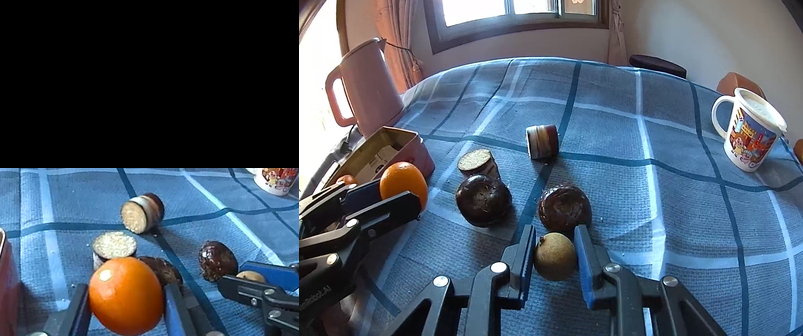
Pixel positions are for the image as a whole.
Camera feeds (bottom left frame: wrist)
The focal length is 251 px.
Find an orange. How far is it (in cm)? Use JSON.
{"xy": [126, 295], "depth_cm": 10.2}
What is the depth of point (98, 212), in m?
0.262
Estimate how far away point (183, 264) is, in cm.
22.0
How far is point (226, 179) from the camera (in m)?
0.387
